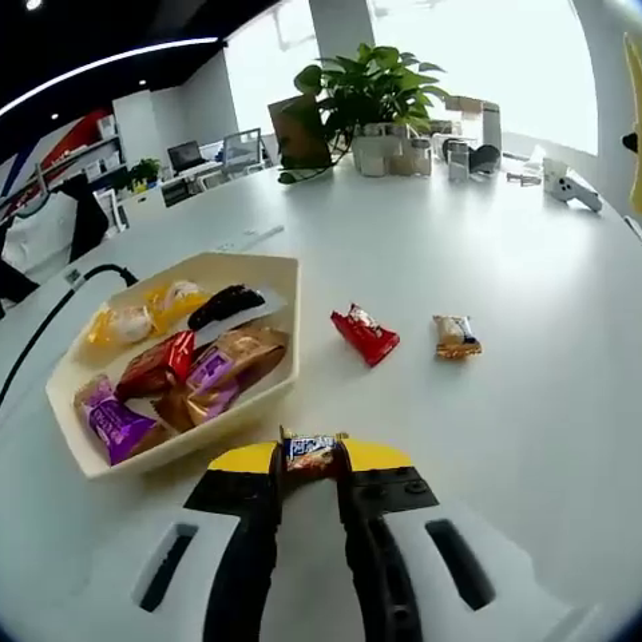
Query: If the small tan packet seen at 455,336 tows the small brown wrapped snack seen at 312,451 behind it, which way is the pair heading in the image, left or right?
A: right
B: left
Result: A
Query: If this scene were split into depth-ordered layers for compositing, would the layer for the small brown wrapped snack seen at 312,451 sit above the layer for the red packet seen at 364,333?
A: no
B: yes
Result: B
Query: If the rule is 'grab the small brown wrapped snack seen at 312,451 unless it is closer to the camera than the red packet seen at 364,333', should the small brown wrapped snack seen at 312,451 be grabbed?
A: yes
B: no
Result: B
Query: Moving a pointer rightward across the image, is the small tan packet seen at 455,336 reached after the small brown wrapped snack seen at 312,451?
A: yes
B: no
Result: A
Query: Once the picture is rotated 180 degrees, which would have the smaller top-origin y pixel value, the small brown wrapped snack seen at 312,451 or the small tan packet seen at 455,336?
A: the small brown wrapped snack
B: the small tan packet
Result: A
